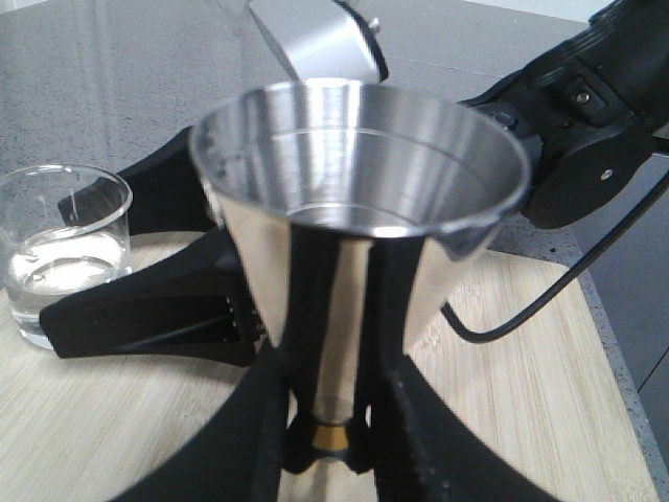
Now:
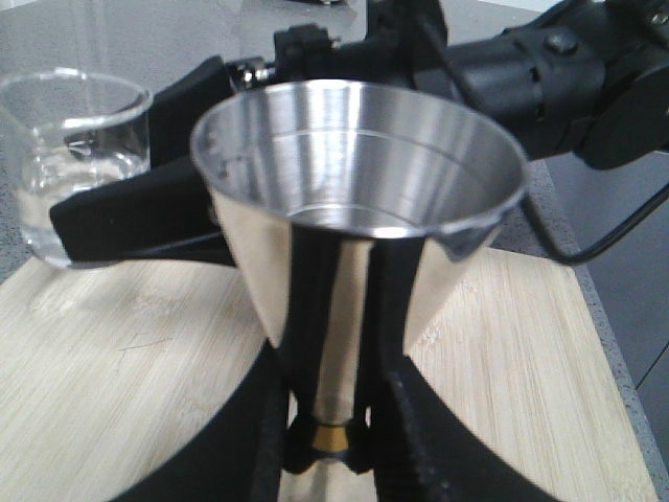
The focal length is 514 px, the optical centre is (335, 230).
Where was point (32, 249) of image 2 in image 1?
moved
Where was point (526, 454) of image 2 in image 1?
[528, 456]
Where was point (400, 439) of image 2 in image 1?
on the gripper
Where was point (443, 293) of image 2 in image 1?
moved
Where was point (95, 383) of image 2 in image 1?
[99, 383]
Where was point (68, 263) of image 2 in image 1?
moved
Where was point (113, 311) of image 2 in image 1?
hidden
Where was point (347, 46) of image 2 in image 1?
moved
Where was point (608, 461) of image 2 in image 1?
[610, 464]
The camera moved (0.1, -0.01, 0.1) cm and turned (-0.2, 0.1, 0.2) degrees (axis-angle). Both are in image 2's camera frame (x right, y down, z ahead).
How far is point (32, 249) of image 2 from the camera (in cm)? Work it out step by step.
Match in image 1: it moved, so can't triangulate
Depth by eye ≈ 18.6 cm
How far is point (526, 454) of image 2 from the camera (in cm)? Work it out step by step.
Match in image 1: (528, 456)
Lens distortion: small
Without the rotation = (528, 456) rotated by (0.2, -0.1, -0.2) degrees = (527, 453)
Parallax in x = 527 − 526 = 1 px, too small to triangulate
Depth by eye ≈ 19.8 cm
